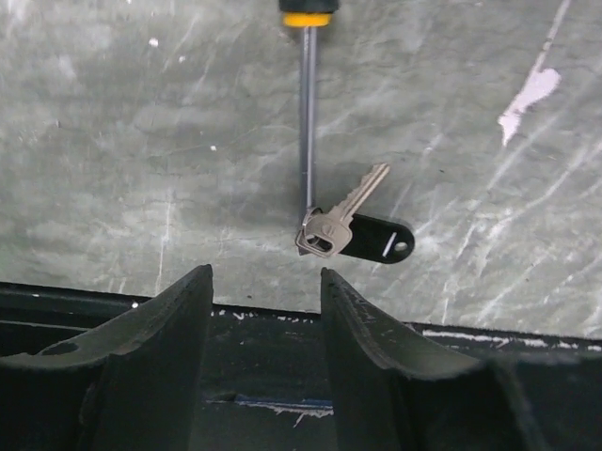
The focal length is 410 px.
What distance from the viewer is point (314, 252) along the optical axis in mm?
187

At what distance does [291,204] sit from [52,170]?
0.10 meters

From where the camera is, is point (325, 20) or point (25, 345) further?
point (25, 345)

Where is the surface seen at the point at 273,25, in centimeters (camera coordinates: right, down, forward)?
(-1.0, -7.3, 14.8)

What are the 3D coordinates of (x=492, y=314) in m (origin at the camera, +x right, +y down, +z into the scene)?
(0.106, 0.049, 0.228)

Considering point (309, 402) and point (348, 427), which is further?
point (309, 402)

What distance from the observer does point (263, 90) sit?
0.16 metres

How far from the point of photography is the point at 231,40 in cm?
14.9

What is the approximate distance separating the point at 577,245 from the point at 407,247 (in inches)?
3.59

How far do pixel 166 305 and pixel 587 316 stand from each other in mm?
242

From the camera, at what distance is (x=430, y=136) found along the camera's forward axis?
0.576 feet

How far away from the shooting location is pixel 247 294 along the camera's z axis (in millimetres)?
204

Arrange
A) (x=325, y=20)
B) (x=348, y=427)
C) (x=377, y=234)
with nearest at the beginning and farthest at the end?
(x=348, y=427), (x=325, y=20), (x=377, y=234)

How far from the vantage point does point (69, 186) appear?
6.59 inches

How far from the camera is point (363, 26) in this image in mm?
152

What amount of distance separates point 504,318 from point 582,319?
0.158 ft

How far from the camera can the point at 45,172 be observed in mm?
164
